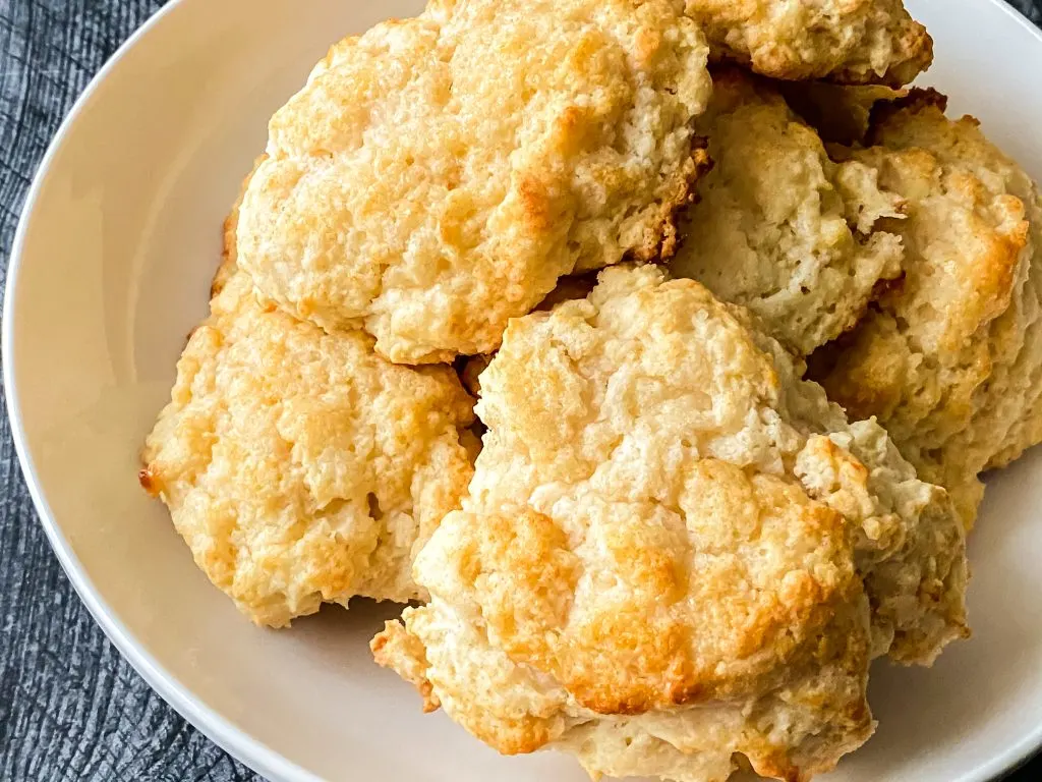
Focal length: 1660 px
**Question:** depth of the biscuit seen at <303, 459>
Measure in centimeters. Roughly is fine.
**Answer:** Approx. 25 centimeters

